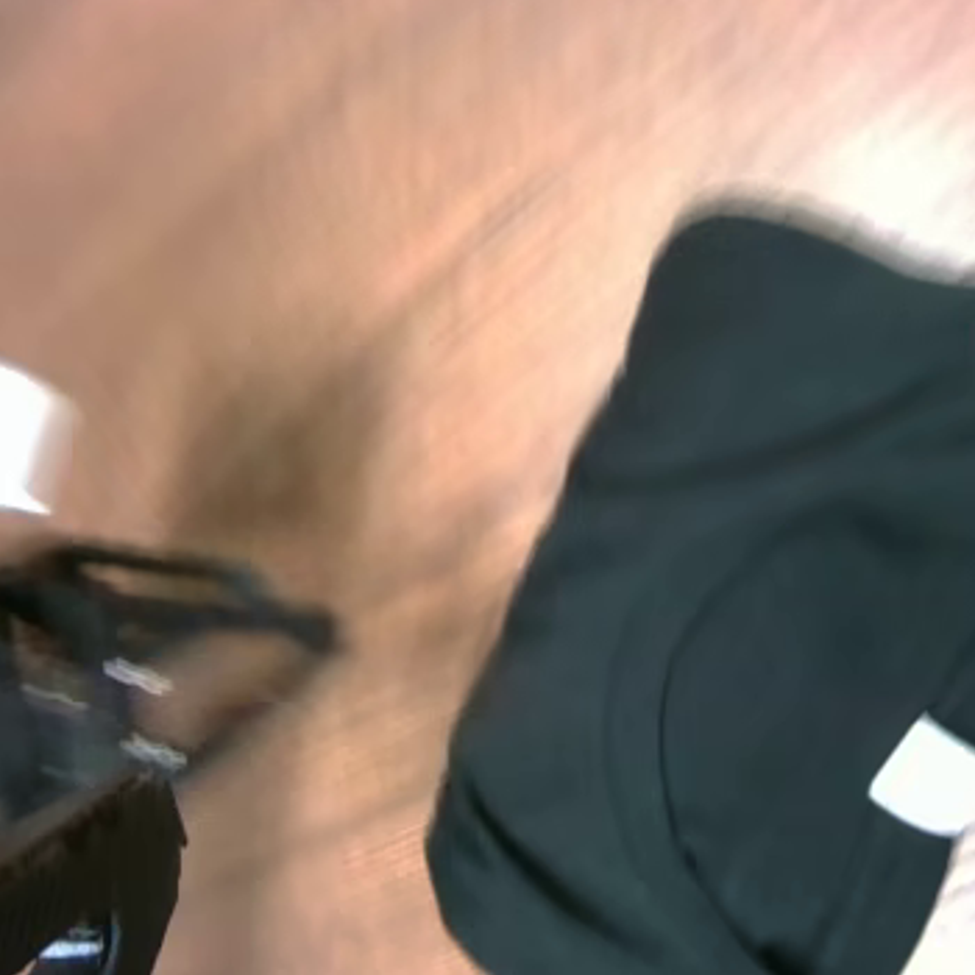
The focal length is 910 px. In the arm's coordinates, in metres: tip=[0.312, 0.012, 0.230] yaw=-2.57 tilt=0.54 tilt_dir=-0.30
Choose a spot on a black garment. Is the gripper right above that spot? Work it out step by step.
Black garment: pixel (820, 572)
Spot straight below the gripper: (838, 582)
Offset right in the image ≈ -0.006 m
Offset up in the image ≈ 0.003 m
Image right, in the arm's axes = (cos(yaw), sin(yaw)) = (cos(-2.57), sin(-2.57)) = (-0.841, -0.541)
Image up, in the arm's axes = (-sin(yaw), cos(yaw)) = (0.541, -0.841)
Move = offset right × image right + offset up × image up = -0.006 × (-0.841, -0.541) + 0.003 × (0.541, -0.841) = (0.007, 0.001) m
New position = tip + move = (0.312, 0.012) + (0.007, 0.001) = (0.319, 0.013) m
Distance to move = √(0.007² + 0.001²) = 0.007 m
Lined up (within 0.02 m)? 0.007 < 0.02, so yes
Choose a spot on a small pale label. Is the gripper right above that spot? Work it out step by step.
Small pale label: pixel (937, 778)
Spot straight below the gripper: (838, 582)
Offset right in the image ≈ 0.031 m
Offset up in the image ≈ -0.061 m
Image right, in the arm's axes = (cos(yaw), sin(yaw)) = (cos(-2.57), sin(-2.57)) = (-0.841, -0.541)
Image up, in the arm's axes = (-sin(yaw), cos(yaw)) = (0.541, -0.841)
Move = offset right × image right + offset up × image up = 0.031 × (-0.841, -0.541) + (-0.061) × (0.541, -0.841) = (-0.059, 0.035) m
New position = tip + move = (0.312, 0.012) + (-0.059, 0.035) = (0.253, 0.047) m
Distance to move = √((-0.059)² + 0.035²) = 0.069 m
Lined up (within 0.02 m)? 0.069 ≥ 0.02, so no
